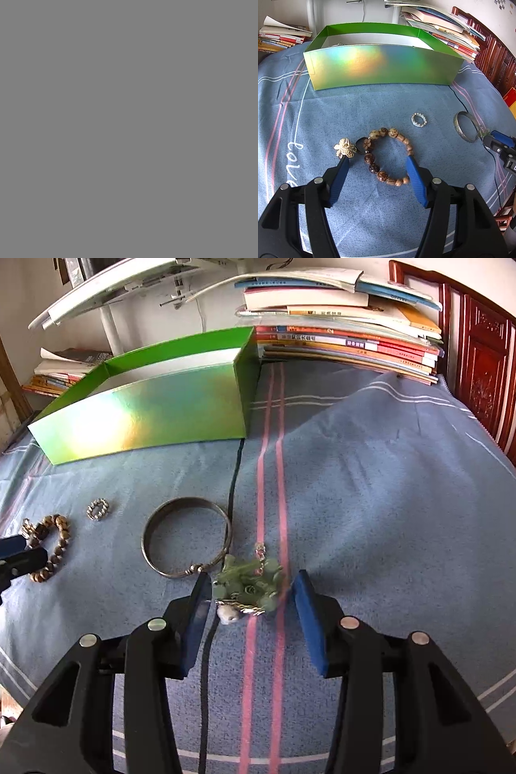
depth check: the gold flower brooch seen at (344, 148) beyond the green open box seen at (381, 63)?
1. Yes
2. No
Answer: 2
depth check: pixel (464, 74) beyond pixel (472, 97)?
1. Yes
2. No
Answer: 1
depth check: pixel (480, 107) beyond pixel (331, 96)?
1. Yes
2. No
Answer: 1
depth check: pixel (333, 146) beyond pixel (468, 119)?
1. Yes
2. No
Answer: 2
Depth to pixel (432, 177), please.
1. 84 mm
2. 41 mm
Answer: 1
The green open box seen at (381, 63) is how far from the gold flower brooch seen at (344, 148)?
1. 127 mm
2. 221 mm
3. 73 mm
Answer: 1
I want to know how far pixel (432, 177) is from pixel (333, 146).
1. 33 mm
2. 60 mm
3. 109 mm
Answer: 3
